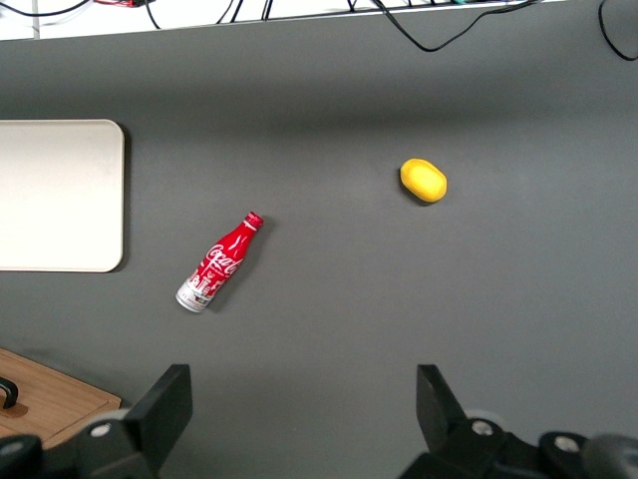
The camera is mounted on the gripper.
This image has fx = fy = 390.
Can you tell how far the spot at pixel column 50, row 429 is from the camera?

546 millimeters

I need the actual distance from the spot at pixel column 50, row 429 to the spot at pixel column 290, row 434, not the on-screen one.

360 millimeters

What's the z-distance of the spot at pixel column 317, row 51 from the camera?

659 millimeters

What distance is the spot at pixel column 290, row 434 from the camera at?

660 millimeters

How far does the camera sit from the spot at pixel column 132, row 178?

672 millimeters

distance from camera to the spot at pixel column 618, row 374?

637 millimeters

